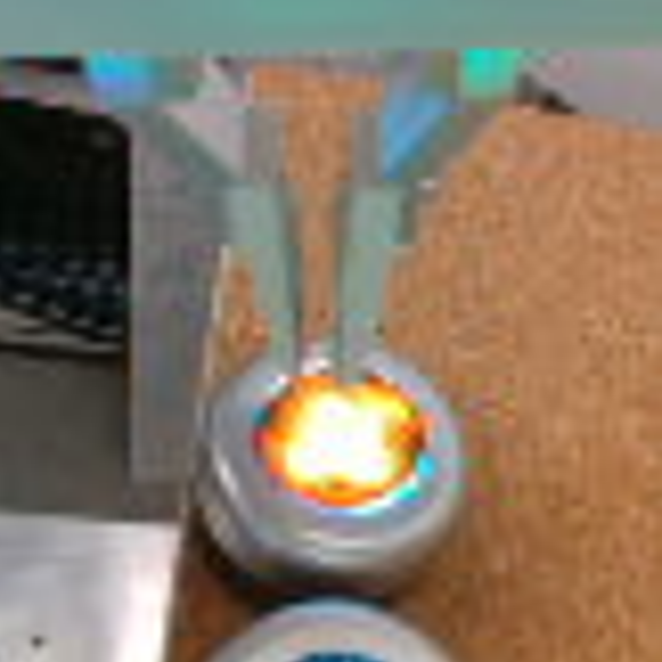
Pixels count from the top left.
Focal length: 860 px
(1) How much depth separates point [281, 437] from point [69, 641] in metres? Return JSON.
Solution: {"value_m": 0.432}
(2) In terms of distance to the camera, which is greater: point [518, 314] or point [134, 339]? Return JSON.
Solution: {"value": "point [134, 339]"}
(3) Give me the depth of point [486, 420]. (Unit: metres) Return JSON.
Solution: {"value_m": 0.273}
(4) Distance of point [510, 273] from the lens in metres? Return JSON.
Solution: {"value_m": 0.317}
